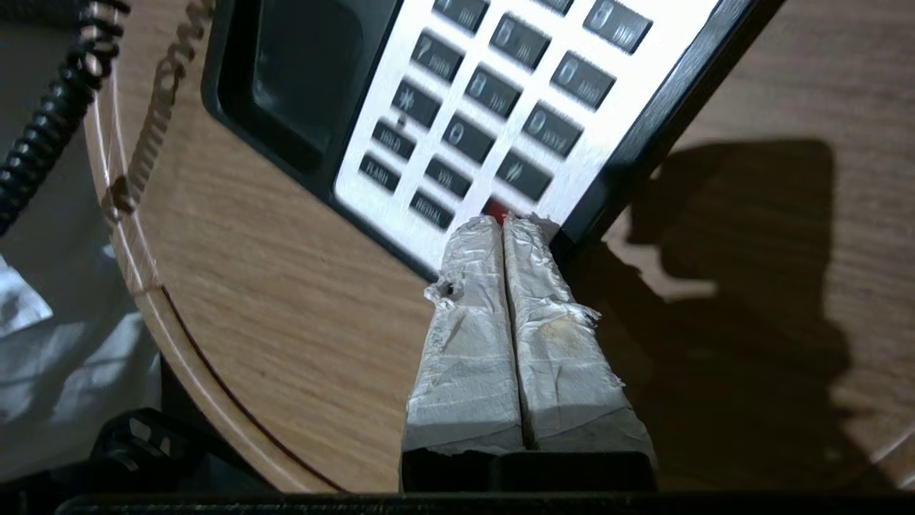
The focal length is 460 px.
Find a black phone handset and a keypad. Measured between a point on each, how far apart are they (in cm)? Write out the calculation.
Black phone handset: at (68, 99), depth ≈ 19.6 cm
Keypad: at (437, 56), depth ≈ 12.2 cm
Offset across the image ≈ 16.2 cm
Depth offset = 19.6 - 12.2 = 7.4 cm
Straight-line distance = sqrt(offset across the image^2 + depth offset^2) = sqrt(16.2^2 + 7.4^2) = 17.8 cm
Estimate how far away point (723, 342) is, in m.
0.150
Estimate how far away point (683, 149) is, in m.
0.142
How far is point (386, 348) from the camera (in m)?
0.197
